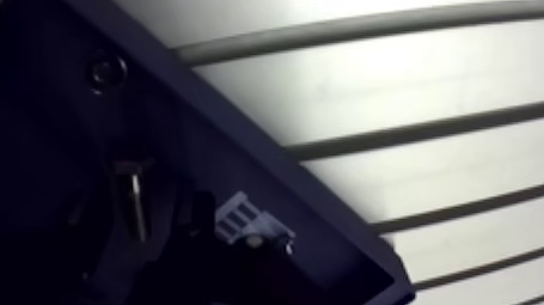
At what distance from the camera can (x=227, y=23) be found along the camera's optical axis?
163 millimetres

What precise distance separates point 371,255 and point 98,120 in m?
0.124

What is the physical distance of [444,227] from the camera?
223mm

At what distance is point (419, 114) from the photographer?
0.619ft

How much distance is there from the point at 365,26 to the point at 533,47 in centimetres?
8.1

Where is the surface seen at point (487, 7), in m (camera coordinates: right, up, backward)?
(0.093, 0.061, -0.172)

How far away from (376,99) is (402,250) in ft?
0.288

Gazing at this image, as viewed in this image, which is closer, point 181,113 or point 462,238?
point 181,113

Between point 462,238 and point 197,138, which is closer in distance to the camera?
point 197,138

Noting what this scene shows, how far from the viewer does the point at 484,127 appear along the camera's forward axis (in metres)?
0.198

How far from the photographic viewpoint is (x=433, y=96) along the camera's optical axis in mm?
185

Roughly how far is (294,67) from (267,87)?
0.044 feet

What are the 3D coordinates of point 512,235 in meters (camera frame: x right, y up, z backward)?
(0.137, -0.046, -0.232)

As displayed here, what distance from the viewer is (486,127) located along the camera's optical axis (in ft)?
0.648

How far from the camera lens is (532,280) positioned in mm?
256

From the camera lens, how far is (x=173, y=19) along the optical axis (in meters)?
0.160

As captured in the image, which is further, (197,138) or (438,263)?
(438,263)

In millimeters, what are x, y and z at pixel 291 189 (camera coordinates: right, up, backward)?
(7, -13, -164)

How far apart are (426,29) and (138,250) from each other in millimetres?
159

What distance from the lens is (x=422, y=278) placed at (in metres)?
0.240

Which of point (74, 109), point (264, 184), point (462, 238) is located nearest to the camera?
point (74, 109)

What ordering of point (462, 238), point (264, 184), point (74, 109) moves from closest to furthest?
1. point (74, 109)
2. point (264, 184)
3. point (462, 238)

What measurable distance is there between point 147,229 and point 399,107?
0.118 meters
